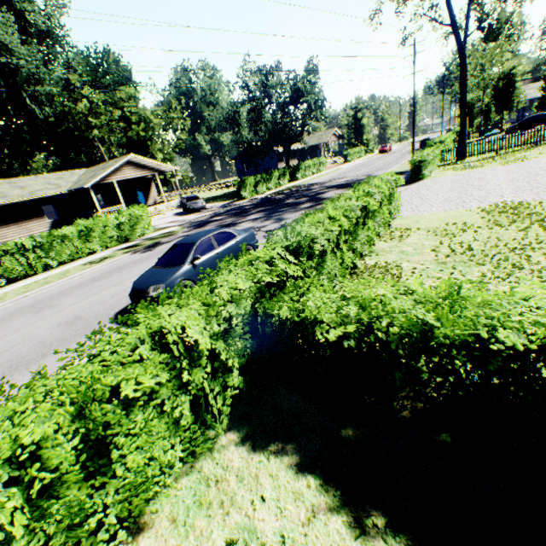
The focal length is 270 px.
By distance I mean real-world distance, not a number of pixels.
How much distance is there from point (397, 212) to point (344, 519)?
1161 centimetres

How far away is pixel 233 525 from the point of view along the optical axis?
9.87 feet

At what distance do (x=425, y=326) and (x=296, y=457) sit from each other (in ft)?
7.69

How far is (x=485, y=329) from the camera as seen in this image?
2660 millimetres

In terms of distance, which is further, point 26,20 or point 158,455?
point 26,20

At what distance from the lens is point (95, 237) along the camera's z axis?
59.2ft

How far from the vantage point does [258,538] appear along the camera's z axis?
2867mm

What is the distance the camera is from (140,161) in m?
30.0

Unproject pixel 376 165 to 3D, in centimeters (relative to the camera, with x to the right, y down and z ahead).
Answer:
(1401, -1447, 3691)

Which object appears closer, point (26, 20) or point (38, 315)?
point (38, 315)

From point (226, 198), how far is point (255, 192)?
5.51 m

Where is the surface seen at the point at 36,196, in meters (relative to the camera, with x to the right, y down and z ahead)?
(-22.44, -7.24, 25.88)

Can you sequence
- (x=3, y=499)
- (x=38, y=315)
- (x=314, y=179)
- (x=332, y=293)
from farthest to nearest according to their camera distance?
(x=314, y=179)
(x=38, y=315)
(x=332, y=293)
(x=3, y=499)

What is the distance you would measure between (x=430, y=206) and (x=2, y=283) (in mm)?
21920

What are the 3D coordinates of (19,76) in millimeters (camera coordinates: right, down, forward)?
(-28966, -22442, 31156)

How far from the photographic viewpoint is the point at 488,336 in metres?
2.67

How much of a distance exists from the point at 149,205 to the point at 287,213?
25.2m

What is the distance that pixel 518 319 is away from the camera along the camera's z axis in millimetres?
2682

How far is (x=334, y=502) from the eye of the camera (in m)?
3.03

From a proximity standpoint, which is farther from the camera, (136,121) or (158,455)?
(136,121)

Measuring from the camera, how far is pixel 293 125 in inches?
1352

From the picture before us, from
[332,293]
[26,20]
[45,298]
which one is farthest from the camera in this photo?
[26,20]

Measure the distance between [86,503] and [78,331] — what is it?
7.05m
